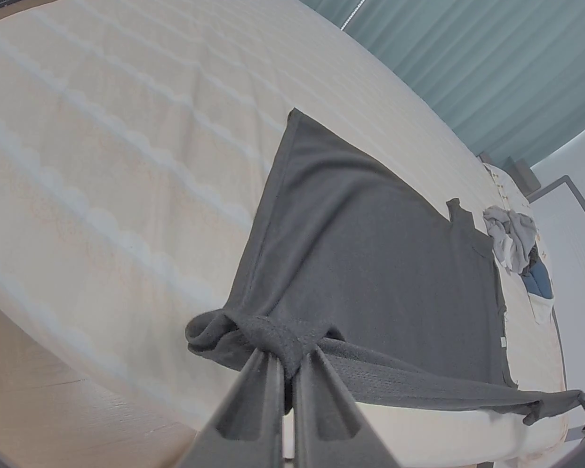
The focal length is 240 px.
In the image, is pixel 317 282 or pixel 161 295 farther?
pixel 317 282

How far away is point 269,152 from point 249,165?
1.46 inches

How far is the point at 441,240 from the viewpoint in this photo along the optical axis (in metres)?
0.39

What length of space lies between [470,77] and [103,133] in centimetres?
187.1

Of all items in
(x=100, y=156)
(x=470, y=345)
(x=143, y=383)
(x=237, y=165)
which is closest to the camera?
(x=143, y=383)

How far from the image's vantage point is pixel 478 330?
34.5 centimetres

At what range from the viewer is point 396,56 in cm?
123.3

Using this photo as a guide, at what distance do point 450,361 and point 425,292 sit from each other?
4.11 inches

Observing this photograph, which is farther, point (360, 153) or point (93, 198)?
point (360, 153)

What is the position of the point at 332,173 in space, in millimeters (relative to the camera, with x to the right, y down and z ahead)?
(50, -74, 293)

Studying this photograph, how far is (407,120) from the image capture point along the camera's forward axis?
0.64 m

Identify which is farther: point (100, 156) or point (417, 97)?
point (417, 97)

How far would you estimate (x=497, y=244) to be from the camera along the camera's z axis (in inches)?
23.49

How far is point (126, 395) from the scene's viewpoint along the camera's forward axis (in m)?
0.12

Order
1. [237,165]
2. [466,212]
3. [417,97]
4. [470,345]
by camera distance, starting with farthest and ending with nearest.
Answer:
1. [417,97]
2. [466,212]
3. [470,345]
4. [237,165]

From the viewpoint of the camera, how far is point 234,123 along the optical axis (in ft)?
0.83

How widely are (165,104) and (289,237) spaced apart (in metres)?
0.19

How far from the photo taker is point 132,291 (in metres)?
0.14

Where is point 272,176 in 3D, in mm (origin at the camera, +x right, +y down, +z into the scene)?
(-21, -59, 244)

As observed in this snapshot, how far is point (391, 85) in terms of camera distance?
788 millimetres

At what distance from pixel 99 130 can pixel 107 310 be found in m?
0.15

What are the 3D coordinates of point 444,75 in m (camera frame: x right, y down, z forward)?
(0.981, -0.994, 1.211)
